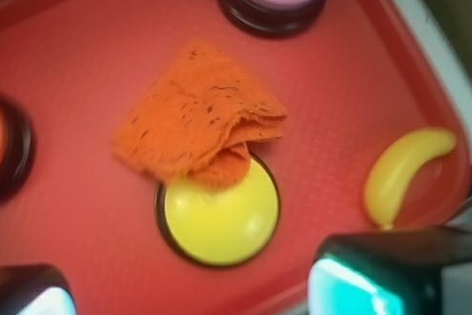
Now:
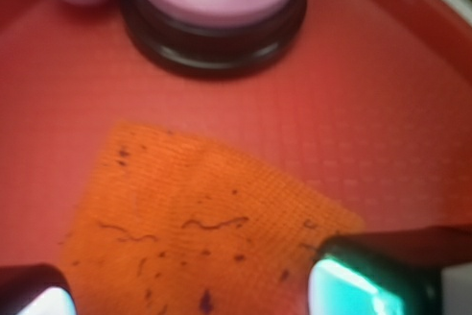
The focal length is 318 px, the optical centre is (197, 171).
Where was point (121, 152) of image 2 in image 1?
[192, 52]
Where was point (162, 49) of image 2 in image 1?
[231, 8]
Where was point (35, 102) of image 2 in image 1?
[154, 13]
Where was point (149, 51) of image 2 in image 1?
[225, 6]
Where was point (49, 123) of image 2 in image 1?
[158, 27]
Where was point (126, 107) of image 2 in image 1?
[201, 32]
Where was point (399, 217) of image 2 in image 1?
[326, 143]
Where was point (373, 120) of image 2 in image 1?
[335, 88]
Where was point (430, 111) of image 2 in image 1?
[374, 97]
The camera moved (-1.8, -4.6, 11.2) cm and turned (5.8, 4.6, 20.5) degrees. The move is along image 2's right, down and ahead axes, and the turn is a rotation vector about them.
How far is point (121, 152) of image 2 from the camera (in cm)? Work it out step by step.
Same point in image 1: (192, 52)
Lens distortion: small
With the camera's turn undone = (192, 52) rotated by (-5.8, -4.6, -20.5) degrees = (132, 99)
Parallax in y = 99 − 152 = -53 px
Pixels from centre = 99 − 171 = -72 px
Depth = (focal length × move down − pixels from centre × move ahead) / parallax = (318 × (-4.6) − (-72) × 11.2) / (-53) = (-1462.8 − (-806.4)) / (-53) = -656.4 / (-53) = 12.4 cm
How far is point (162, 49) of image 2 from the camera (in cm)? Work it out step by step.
Same point in image 1: (231, 8)
Lens distortion: small
With the camera's turn undone = (231, 8) rotated by (-5.8, -4.6, -20.5) degrees = (154, 49)
Parallax in x = 154 − 162 = -8 px, too small to triangulate
Depth ≈ 13.4 cm
